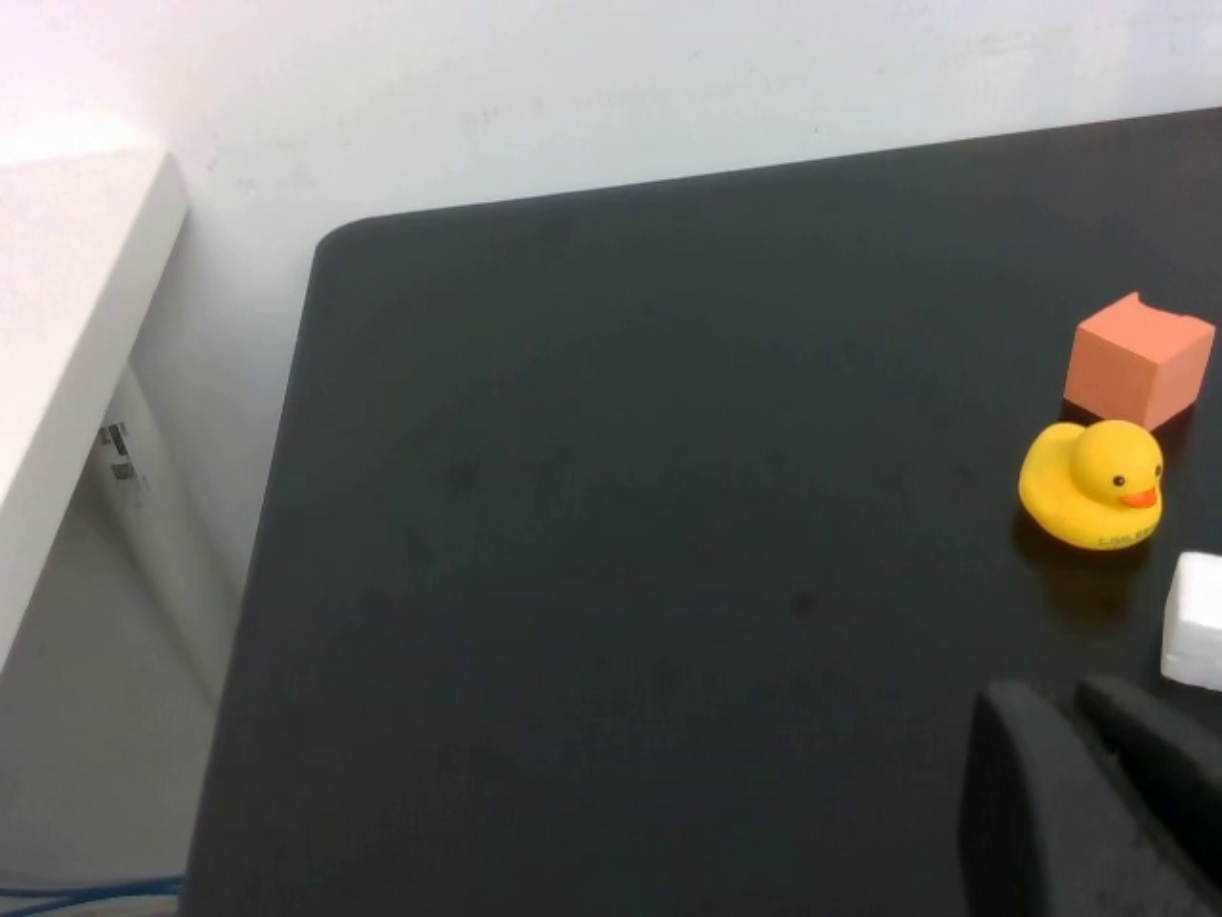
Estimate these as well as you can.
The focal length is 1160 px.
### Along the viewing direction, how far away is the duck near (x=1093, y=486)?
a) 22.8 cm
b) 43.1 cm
b

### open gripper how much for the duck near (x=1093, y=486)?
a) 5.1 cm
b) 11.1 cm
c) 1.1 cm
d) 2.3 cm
a

